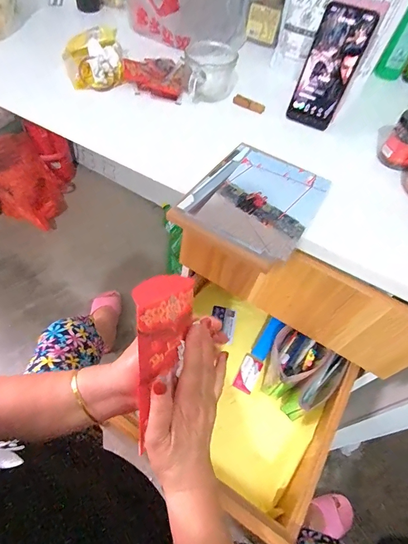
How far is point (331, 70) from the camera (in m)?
0.534
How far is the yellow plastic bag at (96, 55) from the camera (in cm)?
63.3
